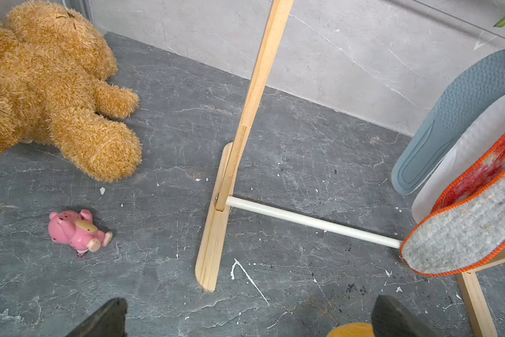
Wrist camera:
Operator: The pink toy near [71, 229] lands on which side, left or right, if the image is flipped top-to-bottom?
1: left 2: right
Robot: 1
Operator: If someone blew on the blue-grey insole near [489, 79] from the side facing away from the middle of the photo, which way would it drift in the image, left or right?
1: left 2: right
Robot: 1
Operator: Suppose the pink toy near [71, 229] is moved to where the blue-grey insole near [489, 79] now sits. Which way does it go in the image, left or right?
1: right 2: left
Robot: 1
